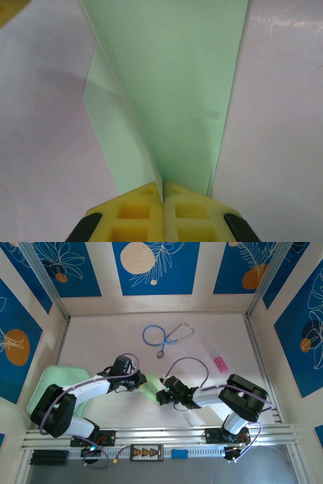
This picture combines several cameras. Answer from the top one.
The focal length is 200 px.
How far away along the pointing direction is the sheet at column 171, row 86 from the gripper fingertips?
2.9 centimetres from the fingertips.
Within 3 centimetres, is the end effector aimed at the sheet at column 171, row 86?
no
